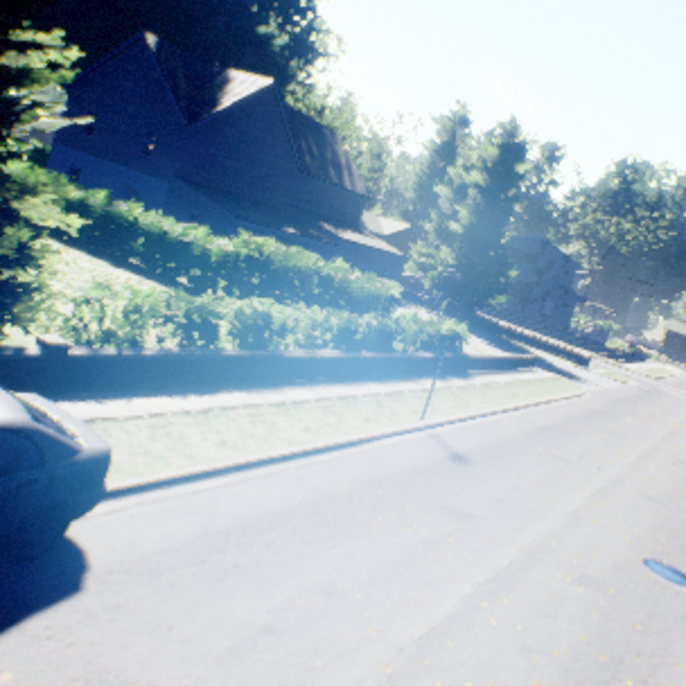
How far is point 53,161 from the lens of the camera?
45.4 meters

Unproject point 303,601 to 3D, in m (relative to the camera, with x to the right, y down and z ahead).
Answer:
(-0.42, 3.06, 9.10)

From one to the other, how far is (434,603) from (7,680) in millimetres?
5291

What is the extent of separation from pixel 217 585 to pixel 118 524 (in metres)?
1.65

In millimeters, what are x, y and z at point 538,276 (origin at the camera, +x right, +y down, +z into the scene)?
(20682, -7134, 73844)

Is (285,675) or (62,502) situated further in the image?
(62,502)

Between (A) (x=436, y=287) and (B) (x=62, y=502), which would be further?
(A) (x=436, y=287)

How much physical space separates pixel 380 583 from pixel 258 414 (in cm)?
621

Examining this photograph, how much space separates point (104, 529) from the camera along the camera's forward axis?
9484 mm

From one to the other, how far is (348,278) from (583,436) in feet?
32.9

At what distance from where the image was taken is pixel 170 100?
133 ft

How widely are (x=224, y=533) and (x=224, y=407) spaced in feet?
17.6

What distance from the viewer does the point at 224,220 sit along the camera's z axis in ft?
147

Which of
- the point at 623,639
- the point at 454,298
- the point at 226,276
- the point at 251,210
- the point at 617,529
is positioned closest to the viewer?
the point at 623,639

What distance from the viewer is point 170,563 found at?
913 centimetres

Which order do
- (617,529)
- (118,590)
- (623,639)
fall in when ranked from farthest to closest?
1. (617,529)
2. (623,639)
3. (118,590)

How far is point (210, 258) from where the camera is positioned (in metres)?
29.6

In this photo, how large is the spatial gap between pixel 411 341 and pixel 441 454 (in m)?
9.74

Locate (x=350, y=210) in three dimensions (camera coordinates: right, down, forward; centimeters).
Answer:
(78, -1045, 5588)

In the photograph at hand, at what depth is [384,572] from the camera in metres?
10.5

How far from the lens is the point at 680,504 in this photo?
64.2 ft

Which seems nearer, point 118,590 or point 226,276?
point 118,590

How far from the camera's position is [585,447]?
2304 cm
